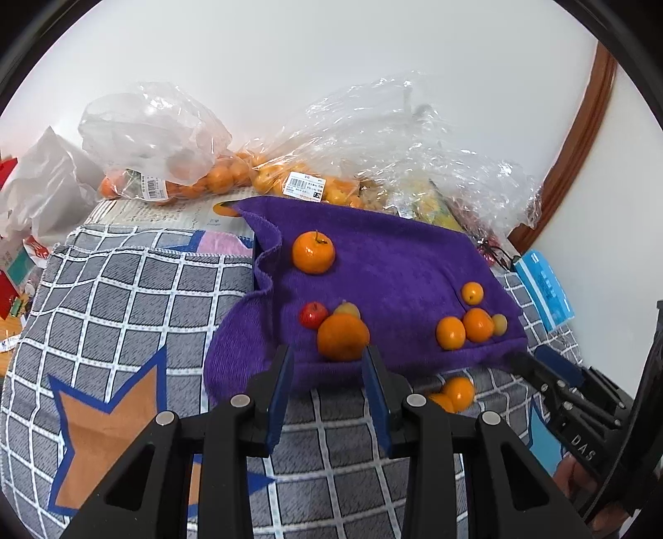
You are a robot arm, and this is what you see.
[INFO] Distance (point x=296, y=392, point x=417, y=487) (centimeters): 14.7
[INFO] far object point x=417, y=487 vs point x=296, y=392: point x=296, y=392
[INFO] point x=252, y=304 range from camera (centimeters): 18.2
